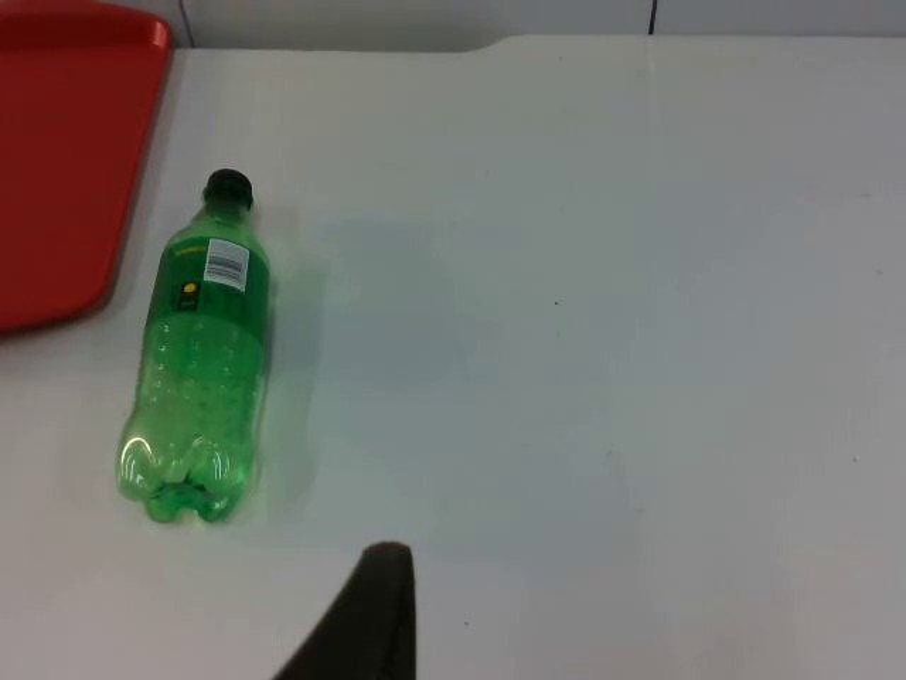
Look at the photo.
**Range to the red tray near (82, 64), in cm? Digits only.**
72.3

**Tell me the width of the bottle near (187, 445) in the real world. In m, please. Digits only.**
0.063

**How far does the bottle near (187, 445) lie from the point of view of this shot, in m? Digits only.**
0.420

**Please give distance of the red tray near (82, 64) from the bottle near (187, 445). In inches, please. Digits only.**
17.9

